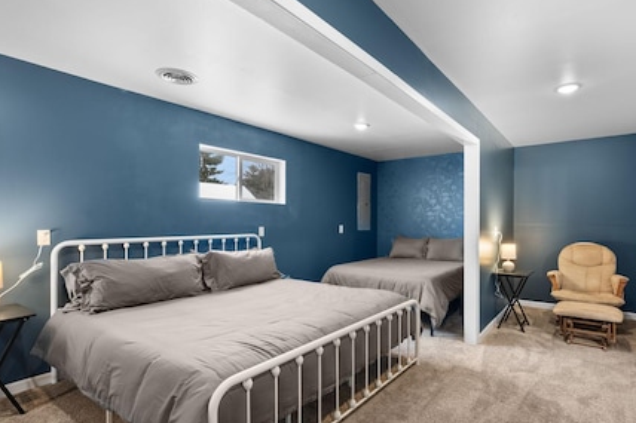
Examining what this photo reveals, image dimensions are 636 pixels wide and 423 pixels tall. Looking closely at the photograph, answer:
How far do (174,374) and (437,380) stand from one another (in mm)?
2006

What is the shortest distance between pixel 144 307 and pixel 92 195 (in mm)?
1143

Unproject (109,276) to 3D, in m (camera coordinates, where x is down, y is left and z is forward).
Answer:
(0.47, 1.46, 2.75)

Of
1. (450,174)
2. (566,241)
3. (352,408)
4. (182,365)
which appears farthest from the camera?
(450,174)

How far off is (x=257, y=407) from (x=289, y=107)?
2813 mm

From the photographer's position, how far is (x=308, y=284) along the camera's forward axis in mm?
3516

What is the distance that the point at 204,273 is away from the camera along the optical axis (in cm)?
337

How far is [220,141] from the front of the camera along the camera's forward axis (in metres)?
4.14

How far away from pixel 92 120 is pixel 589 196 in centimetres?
580

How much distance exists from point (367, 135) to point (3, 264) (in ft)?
12.4

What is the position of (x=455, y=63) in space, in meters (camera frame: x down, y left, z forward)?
(-1.12, -1.06, 2.75)

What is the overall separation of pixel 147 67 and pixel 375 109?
6.54 ft

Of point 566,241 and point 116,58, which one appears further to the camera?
point 566,241

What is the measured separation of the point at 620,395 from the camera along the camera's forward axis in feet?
7.90

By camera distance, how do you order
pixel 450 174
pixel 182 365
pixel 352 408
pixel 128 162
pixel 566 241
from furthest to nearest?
pixel 450 174 > pixel 566 241 > pixel 128 162 > pixel 352 408 > pixel 182 365

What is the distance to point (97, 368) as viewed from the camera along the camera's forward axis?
6.82 feet

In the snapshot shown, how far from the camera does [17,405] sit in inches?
98.9

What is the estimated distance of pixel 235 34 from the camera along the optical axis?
2381 mm

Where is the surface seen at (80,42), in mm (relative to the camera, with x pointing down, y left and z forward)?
(-1080, 1496, 2569)

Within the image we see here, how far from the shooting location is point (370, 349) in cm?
256

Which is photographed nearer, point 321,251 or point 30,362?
point 30,362

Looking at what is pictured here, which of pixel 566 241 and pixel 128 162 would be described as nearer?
pixel 128 162

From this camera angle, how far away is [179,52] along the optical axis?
8.71 feet
